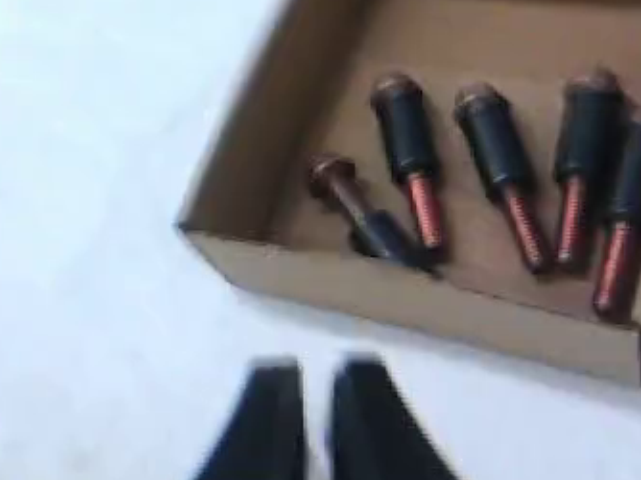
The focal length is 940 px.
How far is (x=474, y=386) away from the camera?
0.308 meters

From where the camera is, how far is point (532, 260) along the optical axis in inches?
12.34

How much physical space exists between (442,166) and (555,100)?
48 mm

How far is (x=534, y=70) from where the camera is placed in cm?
35.6

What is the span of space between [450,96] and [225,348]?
12.9cm

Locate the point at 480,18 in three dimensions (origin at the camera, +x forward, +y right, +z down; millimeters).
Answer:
(375, 65, -90)

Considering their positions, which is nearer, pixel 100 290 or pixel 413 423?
pixel 413 423

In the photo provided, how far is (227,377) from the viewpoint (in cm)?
33.3

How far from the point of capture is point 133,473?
32.5 centimetres

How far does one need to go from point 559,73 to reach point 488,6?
0.150 feet

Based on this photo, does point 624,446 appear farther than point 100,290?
No

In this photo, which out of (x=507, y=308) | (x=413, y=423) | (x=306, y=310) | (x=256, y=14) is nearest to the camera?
(x=413, y=423)

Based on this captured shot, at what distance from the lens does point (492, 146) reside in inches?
13.03

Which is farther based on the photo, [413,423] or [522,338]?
[522,338]

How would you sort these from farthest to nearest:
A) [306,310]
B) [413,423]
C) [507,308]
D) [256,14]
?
[256,14]
[306,310]
[507,308]
[413,423]

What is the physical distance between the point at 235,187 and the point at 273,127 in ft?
0.100

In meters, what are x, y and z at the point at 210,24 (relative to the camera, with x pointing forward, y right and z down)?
(0.414, -0.049, -0.097)

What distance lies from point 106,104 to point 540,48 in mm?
186

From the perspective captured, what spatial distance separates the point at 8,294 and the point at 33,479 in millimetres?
77

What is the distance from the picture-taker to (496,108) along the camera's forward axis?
33.8cm

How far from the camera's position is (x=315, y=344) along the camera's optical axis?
0.329 meters

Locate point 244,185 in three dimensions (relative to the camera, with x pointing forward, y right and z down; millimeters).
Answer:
(338, -27, -20)

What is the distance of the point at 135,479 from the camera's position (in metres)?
0.324
